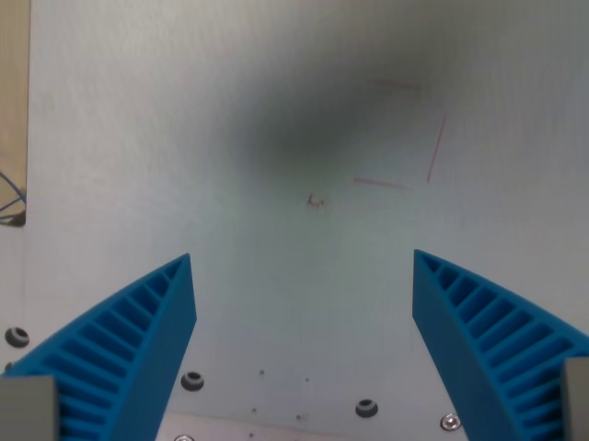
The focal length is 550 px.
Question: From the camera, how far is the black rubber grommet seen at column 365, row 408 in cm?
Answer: 43.7 cm

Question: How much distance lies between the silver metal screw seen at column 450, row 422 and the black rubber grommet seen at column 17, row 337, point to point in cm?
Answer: 33.8 cm

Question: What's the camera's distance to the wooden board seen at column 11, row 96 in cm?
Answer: 35.7 cm

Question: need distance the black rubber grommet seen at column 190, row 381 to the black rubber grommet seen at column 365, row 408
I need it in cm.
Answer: 13.7 cm

